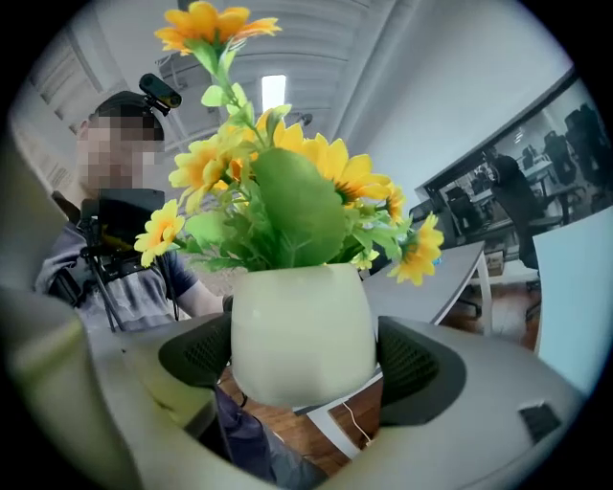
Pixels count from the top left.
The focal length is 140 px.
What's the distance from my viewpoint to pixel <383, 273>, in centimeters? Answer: That's 108.1 centimeters.
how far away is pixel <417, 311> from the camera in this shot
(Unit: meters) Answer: The depth is 0.436 meters.
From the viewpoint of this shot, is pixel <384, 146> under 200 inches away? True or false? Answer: True.
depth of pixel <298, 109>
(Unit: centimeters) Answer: Roughly 146.3 centimeters from the viewpoint.
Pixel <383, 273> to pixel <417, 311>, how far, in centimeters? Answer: Looks like 68.0 centimeters.
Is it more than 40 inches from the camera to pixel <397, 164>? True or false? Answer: True.
